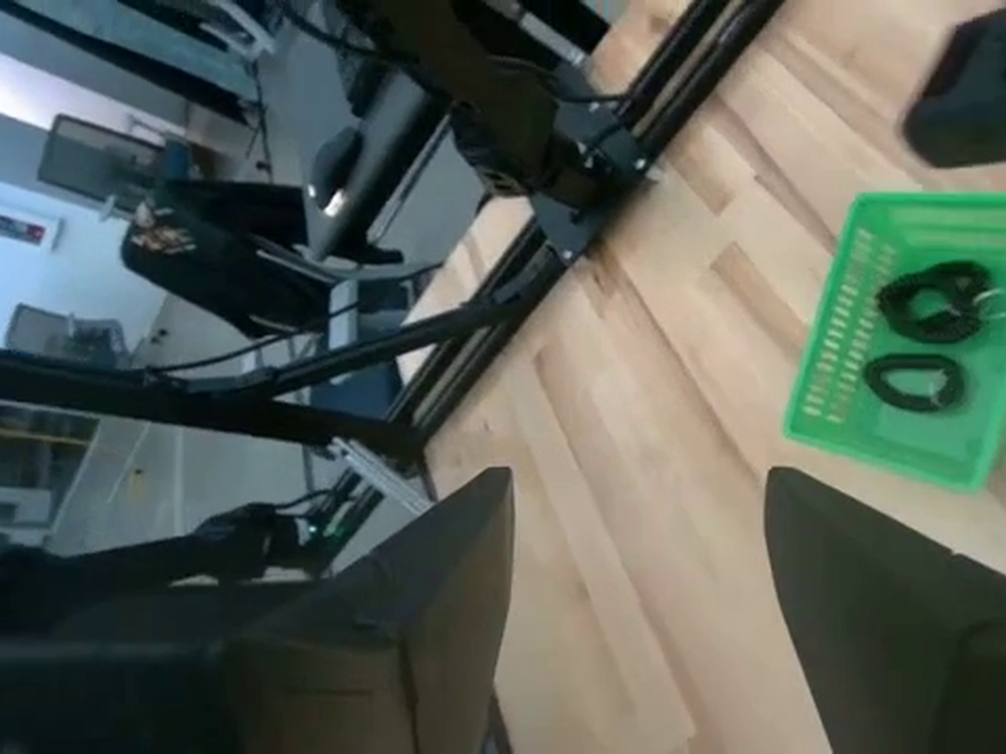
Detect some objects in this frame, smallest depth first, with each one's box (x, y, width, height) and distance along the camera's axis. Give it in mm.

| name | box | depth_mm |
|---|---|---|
| blue object | [310, 285, 99, 134] | 824 |
| blue object | [161, 138, 32, 42] | 4594 |
| black office chair | [4, 304, 130, 65] | 5005 |

